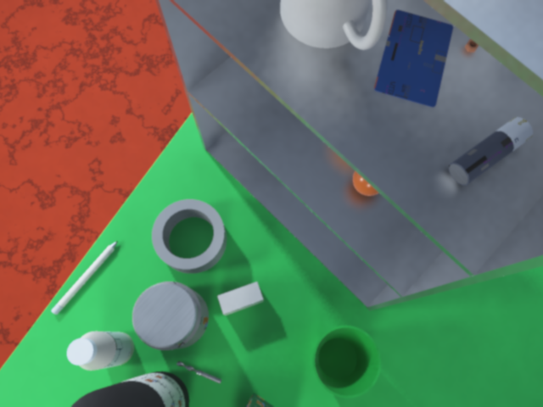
Operator: How far apart are the card at (x=414, y=58) and the block at (x=240, y=298) in real space, point to point (centimeters)? Leave out the unit.
Robot: 41.9
Operator: How much distance separates the camera from the card at (x=414, y=58) (centimeters)? Leave out the unit.
Robot: 38.9
Operator: What is the depth value of point (x=312, y=73) (centimeters)? Leave out the unit.
Robot: 38.5
Operator: please estimate depth for point (x=104, y=48)
I need it in centimeters. Leave out the unit.
Robot: 190.5
Operator: What's the 3D distance point (x=488, y=171) to the bottle at (x=101, y=350) (centimeters)? Leave out the unit.
Robot: 48.4
